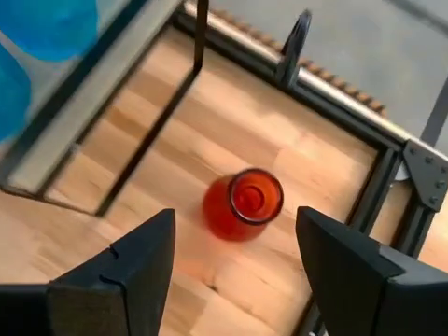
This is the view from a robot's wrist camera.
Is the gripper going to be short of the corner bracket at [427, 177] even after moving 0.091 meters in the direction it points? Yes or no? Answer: yes
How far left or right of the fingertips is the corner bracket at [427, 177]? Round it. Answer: Should be 0.23 meters right.
